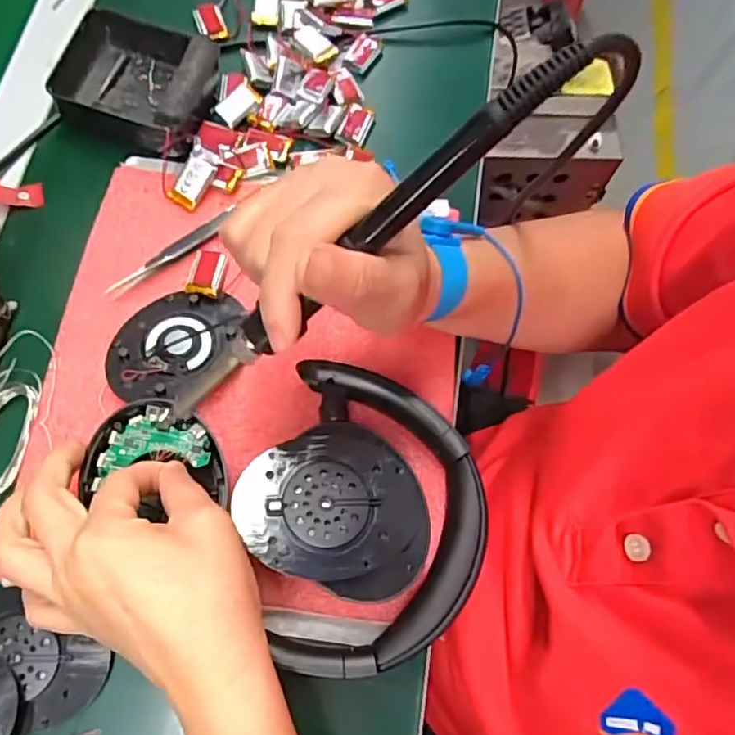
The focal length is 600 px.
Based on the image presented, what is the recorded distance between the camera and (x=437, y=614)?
0.919 feet

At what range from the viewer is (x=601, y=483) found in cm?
30.3

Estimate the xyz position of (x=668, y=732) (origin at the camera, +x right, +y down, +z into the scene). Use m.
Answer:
(0.107, 0.134, 0.219)

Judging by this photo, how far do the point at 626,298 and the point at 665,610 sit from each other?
0.644 feet

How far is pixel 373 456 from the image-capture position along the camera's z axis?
30.0 centimetres

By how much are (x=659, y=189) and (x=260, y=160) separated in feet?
0.79

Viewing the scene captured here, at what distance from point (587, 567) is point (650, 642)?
4.9 cm

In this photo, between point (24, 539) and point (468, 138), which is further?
point (24, 539)

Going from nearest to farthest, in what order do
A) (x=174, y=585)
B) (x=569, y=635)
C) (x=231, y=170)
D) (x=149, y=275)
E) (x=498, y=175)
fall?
(x=174, y=585) < (x=569, y=635) < (x=149, y=275) < (x=231, y=170) < (x=498, y=175)

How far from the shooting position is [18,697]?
257mm

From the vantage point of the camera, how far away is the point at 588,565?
0.29 metres

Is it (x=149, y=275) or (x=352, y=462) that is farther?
(x=149, y=275)

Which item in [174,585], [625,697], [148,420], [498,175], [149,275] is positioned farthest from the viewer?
[498,175]

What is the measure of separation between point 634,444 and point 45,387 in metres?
0.31

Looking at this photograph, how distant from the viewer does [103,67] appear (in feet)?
1.43

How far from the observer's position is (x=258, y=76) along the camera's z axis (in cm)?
45.1

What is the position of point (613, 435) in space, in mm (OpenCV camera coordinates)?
(118, 36, 312)

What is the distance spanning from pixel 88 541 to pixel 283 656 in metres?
0.11

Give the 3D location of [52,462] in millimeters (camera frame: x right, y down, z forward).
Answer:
(-150, 46, 268)

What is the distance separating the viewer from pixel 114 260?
0.37m

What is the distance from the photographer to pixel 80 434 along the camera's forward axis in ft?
1.04

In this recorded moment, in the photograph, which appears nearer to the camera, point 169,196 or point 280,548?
point 280,548

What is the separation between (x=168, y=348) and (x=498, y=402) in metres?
0.34
